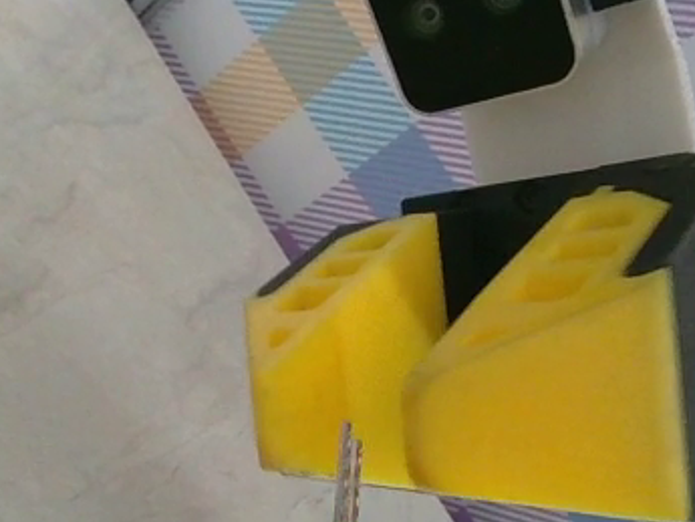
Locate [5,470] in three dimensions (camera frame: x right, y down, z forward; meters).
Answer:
(-0.168, 0.103, 0.379)

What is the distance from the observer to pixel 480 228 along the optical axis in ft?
0.565

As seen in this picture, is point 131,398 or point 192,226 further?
point 192,226

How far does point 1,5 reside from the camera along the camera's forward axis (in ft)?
2.045

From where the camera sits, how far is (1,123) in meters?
0.535

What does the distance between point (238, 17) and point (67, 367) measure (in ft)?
1.692

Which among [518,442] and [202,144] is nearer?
[518,442]

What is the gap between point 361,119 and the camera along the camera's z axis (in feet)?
2.681

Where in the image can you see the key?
[347, 496]

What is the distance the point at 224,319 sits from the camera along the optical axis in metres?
0.621

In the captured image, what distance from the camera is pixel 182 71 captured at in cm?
88.4

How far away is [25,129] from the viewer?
55.6cm

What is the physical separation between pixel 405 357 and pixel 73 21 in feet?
2.148

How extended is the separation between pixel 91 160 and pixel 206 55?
0.312m

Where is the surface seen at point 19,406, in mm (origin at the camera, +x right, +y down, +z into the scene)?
(-173, 77, 409)

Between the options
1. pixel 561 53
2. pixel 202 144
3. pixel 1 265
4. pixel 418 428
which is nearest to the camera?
pixel 418 428

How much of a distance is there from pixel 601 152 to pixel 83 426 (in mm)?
355

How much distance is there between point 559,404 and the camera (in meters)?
0.098
